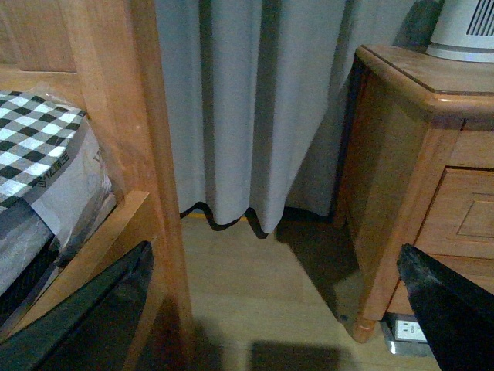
Input: How far does the hand have to reach forward to get level with the nightstand near (x=409, y=154)? Measure in millimetres.
Output: 309 mm.
Input: I'm aiming for the nightstand near (x=409, y=154): left or right from here?
Output: Right.
